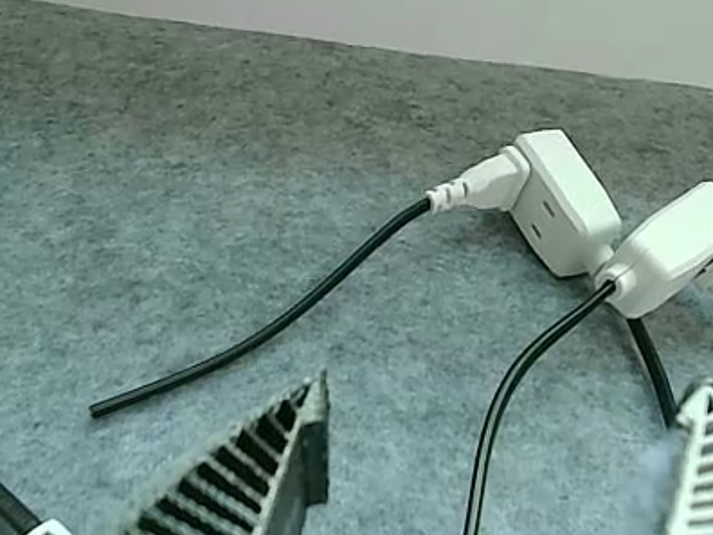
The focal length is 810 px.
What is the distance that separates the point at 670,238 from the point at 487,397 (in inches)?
2.90

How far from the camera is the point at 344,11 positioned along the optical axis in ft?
1.275

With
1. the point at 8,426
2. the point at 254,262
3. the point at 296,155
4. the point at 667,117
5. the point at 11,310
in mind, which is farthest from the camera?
the point at 667,117

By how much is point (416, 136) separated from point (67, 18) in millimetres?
172

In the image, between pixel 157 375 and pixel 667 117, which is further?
pixel 667 117

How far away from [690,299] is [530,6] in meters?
0.172

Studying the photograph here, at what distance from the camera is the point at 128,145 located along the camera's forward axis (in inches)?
12.26

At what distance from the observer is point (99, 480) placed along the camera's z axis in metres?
0.203

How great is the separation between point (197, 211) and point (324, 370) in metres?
0.084

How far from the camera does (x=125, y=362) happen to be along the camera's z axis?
23.2 cm

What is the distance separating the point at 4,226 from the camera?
0.885 ft

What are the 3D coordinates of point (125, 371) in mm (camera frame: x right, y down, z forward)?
(-65, 29, 230)

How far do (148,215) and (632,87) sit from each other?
0.804ft

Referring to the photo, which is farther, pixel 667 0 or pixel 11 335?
pixel 667 0

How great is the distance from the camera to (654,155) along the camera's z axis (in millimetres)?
351

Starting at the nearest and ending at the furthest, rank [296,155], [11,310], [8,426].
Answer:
1. [8,426]
2. [11,310]
3. [296,155]

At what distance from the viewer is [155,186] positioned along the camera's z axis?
29.5 centimetres

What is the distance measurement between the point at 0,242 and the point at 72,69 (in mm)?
112

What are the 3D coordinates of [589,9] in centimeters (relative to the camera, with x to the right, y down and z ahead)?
(11.0, -12.2, 38.4)

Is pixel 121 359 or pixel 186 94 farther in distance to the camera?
pixel 186 94

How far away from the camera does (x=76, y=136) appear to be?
0.311 m

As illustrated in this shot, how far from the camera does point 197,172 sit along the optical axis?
0.997 ft

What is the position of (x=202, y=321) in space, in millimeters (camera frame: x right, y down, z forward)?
(-47, 16, 248)
